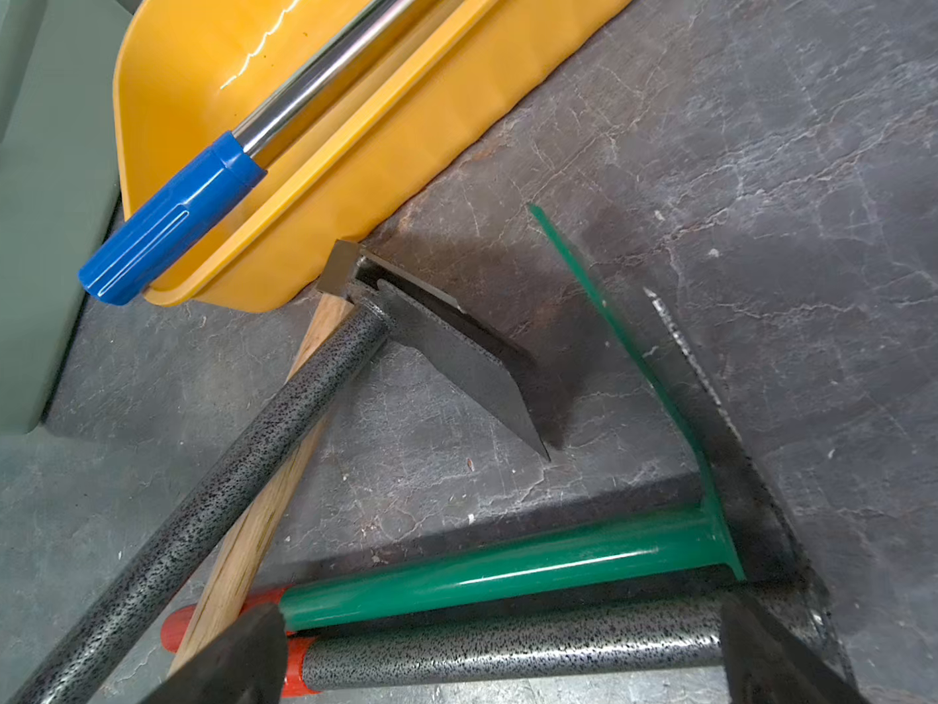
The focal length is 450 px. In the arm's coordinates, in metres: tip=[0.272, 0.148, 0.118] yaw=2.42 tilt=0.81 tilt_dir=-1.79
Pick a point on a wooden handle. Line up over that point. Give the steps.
Wooden handle: at (246, 544)
Going straight down, the gripper lands at: (603, 575)
Error right in the picture ≈ -0.191 m
Error up in the picture ≈ 0.002 m
Picture right, in the arm's axes = (cos(yaw), sin(yaw)) = (cos(2.42), sin(2.42)) = (-0.751, 0.661)
Picture up, in the arm's axes = (-sin(yaw), cos(yaw)) = (-0.661, -0.751)
Move = error right × picture right + error up × picture up = -0.191 × (-0.751, 0.661) + 0.002 × (-0.661, -0.751) = (0.142, -0.128) m
Target = tip + move = (0.272, 0.148) + (0.142, -0.128) = (0.414, 0.020) m
Length of the move = √(0.142² + (-0.128)²) = 0.191 m
Lined up before moving (within 0.02 m)? 0.191 ≥ 0.02, so no
